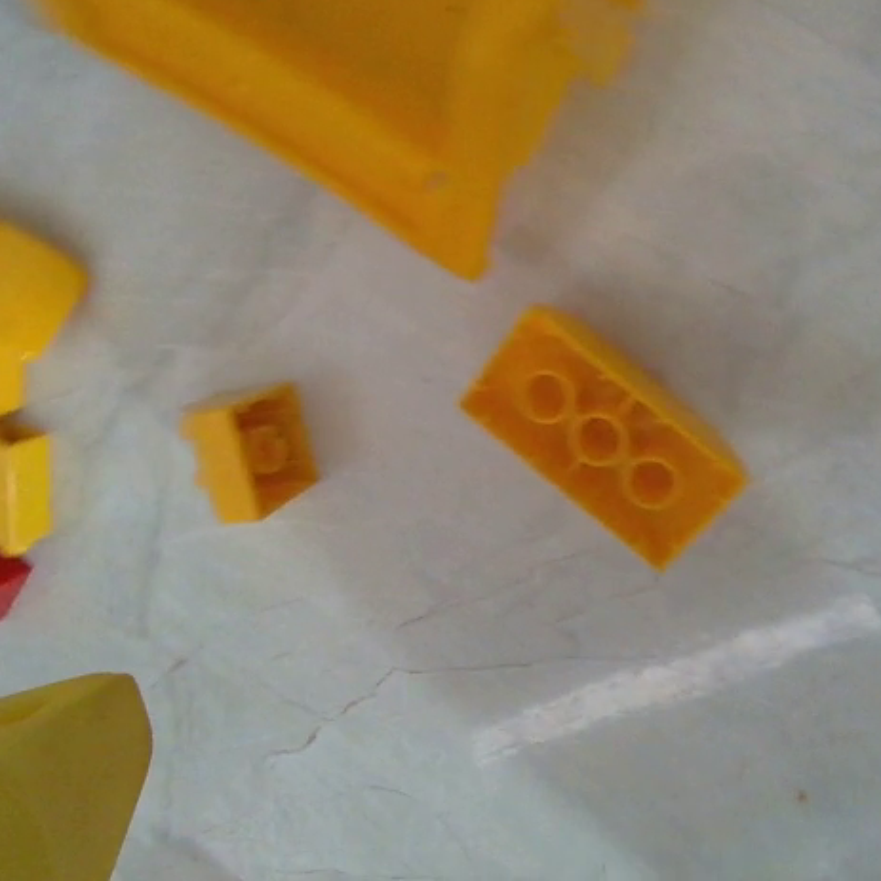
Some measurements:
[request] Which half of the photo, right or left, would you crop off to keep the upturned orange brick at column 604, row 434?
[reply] Left.
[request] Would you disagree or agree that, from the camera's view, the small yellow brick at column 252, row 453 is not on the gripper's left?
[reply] Disagree.
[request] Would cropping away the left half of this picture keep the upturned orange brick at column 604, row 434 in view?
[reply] Yes.
